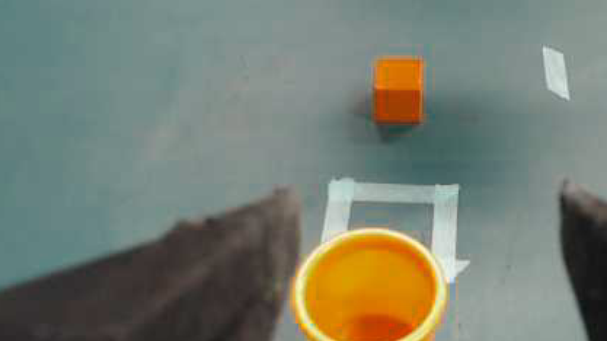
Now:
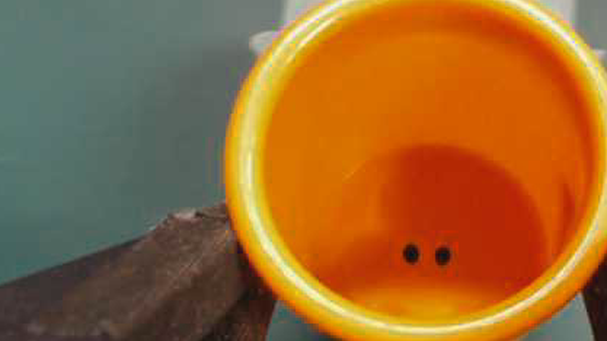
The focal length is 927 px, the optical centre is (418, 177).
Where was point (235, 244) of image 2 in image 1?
moved
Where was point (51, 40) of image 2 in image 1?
hidden
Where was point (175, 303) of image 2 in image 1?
on the gripper
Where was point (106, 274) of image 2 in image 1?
on the gripper
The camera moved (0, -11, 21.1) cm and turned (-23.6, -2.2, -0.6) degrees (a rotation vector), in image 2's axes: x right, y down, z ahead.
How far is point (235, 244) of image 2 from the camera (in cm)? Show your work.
In image 1: it moved, so can't triangulate
Depth by eye: about 13.0 cm
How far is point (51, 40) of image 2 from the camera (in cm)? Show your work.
In image 1: hidden, so can't triangulate
Depth by eye: about 20.6 cm
